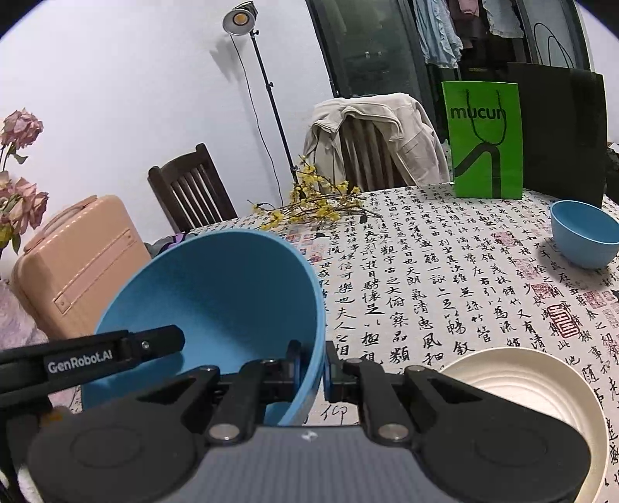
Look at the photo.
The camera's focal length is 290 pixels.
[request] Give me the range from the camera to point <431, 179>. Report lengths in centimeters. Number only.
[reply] 118
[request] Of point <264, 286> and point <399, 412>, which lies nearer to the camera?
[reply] point <399, 412>
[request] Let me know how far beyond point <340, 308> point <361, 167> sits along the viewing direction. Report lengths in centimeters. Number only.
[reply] 89
